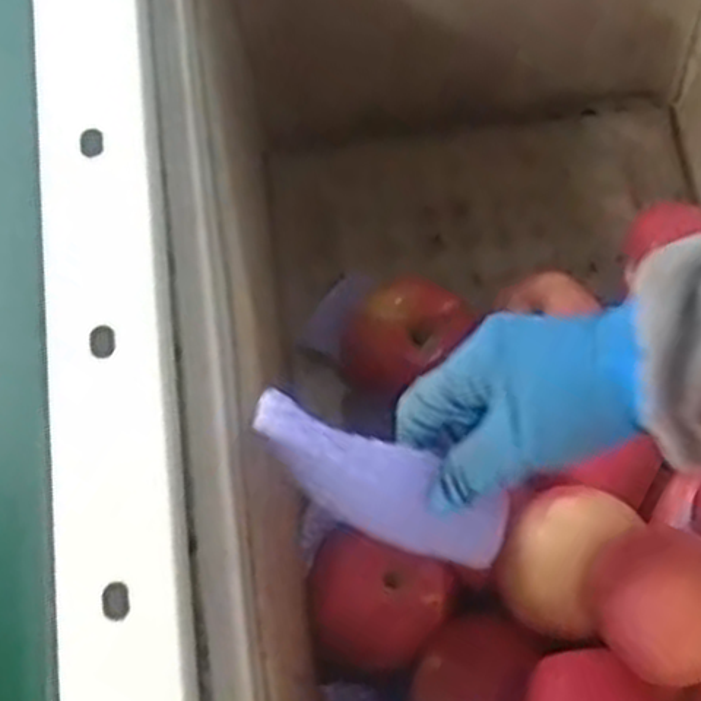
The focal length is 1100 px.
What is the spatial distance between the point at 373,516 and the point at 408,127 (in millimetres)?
405

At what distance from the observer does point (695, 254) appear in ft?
1.51

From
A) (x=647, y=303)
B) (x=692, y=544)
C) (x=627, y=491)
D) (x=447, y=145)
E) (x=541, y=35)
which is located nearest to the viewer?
(x=647, y=303)

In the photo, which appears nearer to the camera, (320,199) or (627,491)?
(627,491)

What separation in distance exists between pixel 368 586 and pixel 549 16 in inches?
15.59

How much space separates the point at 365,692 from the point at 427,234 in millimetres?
340

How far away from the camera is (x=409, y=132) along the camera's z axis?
83.1 centimetres

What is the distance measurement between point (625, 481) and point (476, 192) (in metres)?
0.29

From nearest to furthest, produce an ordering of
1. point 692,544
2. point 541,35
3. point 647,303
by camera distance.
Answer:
point 647,303, point 692,544, point 541,35

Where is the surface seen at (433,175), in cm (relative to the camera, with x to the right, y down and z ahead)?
(6.3, -13.1, 83.6)

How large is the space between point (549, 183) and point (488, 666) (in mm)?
387

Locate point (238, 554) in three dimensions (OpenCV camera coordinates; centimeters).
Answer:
(-4.8, 9.0, 48.8)

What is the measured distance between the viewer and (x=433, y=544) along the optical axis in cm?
51.7

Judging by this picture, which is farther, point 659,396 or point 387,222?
point 387,222

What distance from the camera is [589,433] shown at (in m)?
0.47

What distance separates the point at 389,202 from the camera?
0.83 m

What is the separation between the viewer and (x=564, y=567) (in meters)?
0.61

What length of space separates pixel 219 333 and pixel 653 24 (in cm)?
42.0

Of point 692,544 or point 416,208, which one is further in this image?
point 416,208

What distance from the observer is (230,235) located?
569 mm

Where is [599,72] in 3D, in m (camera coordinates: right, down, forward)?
(0.183, -0.203, 0.805)

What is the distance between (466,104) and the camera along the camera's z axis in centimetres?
83.9

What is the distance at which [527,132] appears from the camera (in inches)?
33.47
